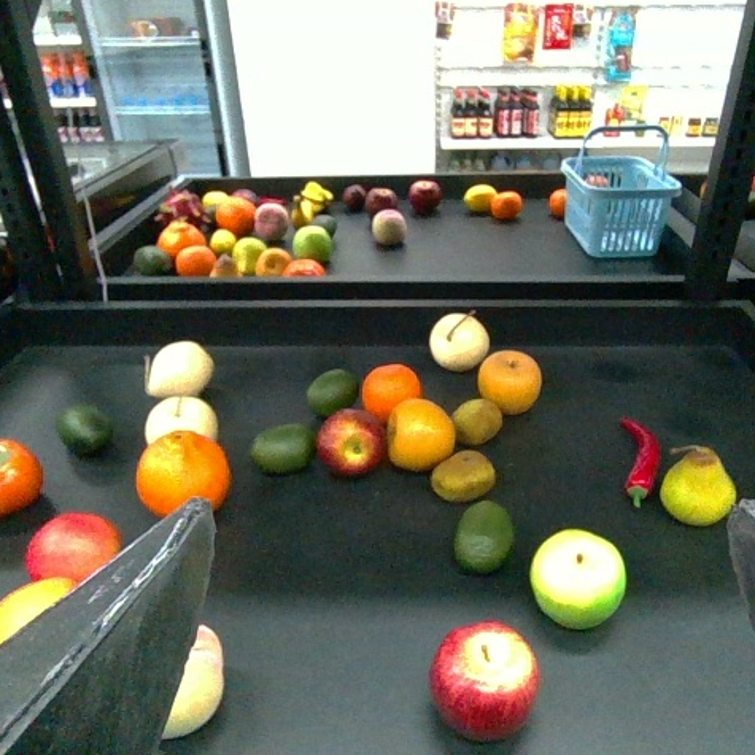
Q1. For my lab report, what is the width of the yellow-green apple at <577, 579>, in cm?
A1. About 8.4 cm, judging by the image.

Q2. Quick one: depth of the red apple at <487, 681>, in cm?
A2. Somewhere near 45.3 cm.

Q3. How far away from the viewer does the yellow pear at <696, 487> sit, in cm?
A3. Roughly 65.3 cm from the viewpoint.

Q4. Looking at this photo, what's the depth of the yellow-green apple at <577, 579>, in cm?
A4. The yellow-green apple at <577, 579> sits about 54.4 cm away.

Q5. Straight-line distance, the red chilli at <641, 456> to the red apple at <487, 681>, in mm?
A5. approx 387 mm

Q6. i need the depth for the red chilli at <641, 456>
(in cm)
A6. I'd say 74.8 cm.

